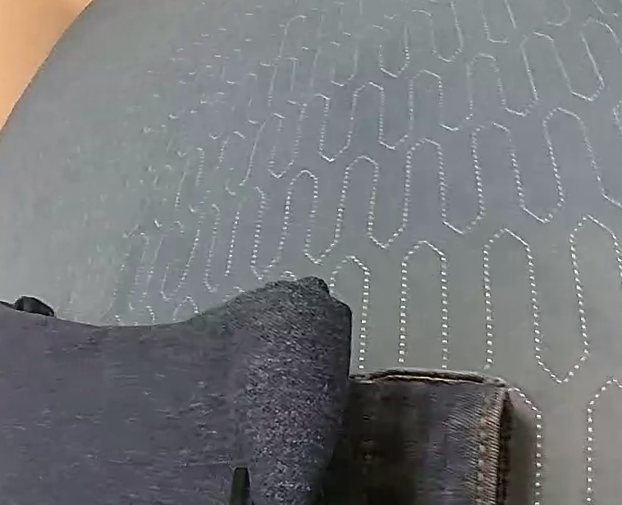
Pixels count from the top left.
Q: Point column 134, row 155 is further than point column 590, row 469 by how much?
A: Point column 134, row 155 sits 31.6 centimetres further back.
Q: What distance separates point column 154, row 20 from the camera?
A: Approximately 71.2 centimetres.
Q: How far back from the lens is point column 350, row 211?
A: It's roughly 25.4 centimetres from the lens.
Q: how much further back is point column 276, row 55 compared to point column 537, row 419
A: Something like 24.4 centimetres.
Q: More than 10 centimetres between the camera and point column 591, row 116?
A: yes
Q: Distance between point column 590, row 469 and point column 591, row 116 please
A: Straight line: 15.9 centimetres.
